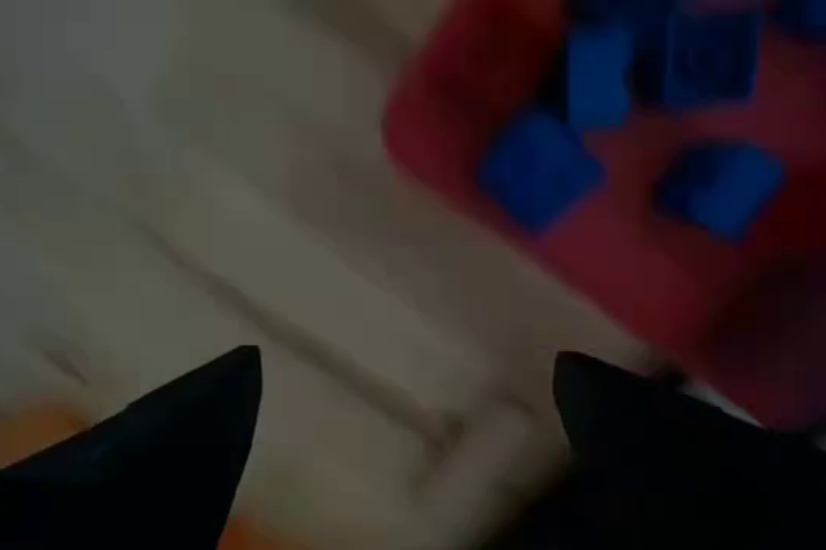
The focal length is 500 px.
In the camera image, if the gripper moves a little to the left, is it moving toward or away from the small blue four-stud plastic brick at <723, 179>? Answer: away from
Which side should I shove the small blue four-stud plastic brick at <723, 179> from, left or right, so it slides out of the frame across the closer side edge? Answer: left
